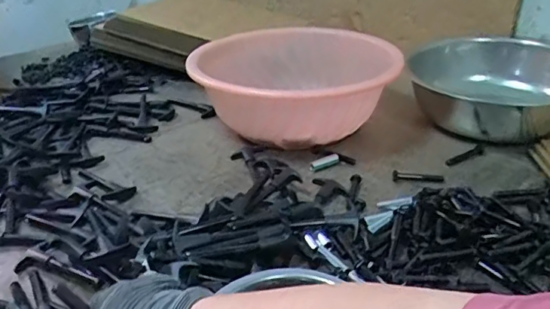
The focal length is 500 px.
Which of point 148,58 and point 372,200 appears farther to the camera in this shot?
point 148,58

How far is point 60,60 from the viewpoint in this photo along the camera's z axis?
1395mm

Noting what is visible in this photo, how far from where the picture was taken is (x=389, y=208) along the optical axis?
69.8 centimetres

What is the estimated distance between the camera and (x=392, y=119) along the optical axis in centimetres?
102.6

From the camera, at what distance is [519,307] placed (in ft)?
0.866

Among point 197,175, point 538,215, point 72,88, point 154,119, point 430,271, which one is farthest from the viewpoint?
point 72,88

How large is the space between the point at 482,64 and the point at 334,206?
579mm

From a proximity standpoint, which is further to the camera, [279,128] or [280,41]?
[280,41]

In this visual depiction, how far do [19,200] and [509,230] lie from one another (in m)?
0.686

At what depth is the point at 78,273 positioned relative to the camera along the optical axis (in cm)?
60.4

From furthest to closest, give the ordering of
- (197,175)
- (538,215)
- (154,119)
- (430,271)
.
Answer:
(154,119) → (197,175) → (538,215) → (430,271)

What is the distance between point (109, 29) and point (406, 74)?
0.725 metres

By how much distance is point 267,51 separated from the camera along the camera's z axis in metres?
1.065

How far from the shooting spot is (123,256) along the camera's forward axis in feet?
1.996

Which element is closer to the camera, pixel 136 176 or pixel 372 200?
pixel 372 200

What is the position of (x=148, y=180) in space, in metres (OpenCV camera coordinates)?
(-0.206, 0.042, 0.816)

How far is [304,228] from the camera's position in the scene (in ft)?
2.174

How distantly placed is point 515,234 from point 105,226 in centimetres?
53.2

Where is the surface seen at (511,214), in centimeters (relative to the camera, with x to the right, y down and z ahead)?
(31.7, 8.0, 67.4)

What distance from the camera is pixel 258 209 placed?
68.2cm

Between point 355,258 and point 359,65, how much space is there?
59.6 centimetres

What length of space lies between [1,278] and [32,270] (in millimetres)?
39

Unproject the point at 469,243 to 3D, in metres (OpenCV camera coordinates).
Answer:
(0.234, 0.108, 0.609)
